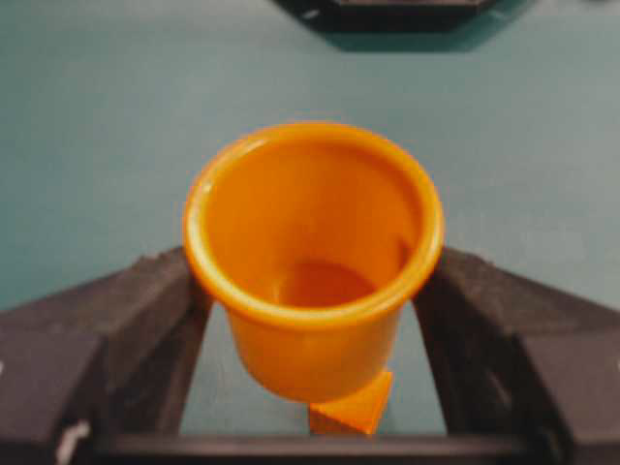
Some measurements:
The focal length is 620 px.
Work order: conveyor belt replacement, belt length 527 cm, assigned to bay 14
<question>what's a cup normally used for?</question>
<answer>Holding drinks.</answer>
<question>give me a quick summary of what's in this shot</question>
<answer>A wrist-camera view of a gripper's dark jaws around an orange cup, with a small orange block below it and a teal surface behind.</answer>
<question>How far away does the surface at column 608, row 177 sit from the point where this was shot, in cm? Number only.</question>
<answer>32.1</answer>
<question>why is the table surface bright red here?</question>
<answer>It isn't red, the surface is a muted teal.</answer>
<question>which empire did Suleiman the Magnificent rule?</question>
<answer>He ruled the Ottoman Empire.</answer>
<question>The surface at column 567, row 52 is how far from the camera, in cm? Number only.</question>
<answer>38.6</answer>
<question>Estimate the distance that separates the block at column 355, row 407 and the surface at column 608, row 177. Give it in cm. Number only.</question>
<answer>20.4</answer>
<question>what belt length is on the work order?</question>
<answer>The belt length is 527 cm.</answer>
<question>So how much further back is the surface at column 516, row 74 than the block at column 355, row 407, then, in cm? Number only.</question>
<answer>17.2</answer>
